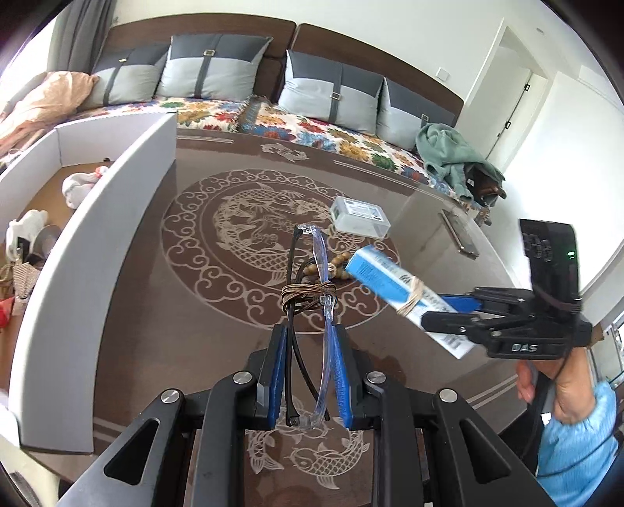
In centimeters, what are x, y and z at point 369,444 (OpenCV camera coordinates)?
(6.3, 16.9, 18.4)

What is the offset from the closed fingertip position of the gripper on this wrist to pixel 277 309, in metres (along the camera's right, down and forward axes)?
(-0.030, 0.006, 0.126)

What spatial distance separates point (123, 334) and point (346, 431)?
0.774 feet

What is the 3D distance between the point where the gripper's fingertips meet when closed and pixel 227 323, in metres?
0.13

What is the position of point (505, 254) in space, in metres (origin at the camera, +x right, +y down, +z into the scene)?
(1.903, -0.160, 1.700)

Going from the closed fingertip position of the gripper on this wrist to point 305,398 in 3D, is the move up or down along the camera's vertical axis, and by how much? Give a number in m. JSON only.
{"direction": "down", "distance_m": 0.084}

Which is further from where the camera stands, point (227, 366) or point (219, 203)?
point (219, 203)

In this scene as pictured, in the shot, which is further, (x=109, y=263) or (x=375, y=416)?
(x=109, y=263)

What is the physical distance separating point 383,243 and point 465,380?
0.859 feet

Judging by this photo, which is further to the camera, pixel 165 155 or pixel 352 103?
pixel 352 103

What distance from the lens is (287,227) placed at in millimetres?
346

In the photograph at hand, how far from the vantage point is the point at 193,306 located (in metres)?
0.23

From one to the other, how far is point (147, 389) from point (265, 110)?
121.9 cm

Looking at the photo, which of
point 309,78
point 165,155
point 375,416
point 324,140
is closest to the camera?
point 375,416

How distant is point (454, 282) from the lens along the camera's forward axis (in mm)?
396

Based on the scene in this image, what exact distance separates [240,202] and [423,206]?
478mm

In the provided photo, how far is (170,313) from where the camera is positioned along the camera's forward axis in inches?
8.39

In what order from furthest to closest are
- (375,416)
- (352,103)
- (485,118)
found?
(485,118), (352,103), (375,416)

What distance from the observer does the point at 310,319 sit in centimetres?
26.0

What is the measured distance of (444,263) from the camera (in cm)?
42.9

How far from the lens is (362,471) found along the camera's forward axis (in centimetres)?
16.4

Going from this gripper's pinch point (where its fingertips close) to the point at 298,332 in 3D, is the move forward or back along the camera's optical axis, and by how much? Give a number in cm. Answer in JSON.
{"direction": "forward", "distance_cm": 11.5}

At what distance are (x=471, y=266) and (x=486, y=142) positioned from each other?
2.39 m

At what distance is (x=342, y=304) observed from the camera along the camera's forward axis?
287 mm

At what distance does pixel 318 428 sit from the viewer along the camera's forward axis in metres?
0.19

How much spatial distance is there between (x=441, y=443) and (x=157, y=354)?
225 mm

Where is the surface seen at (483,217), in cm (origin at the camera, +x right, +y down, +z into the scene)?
(110.9, -33.3, 117.1)
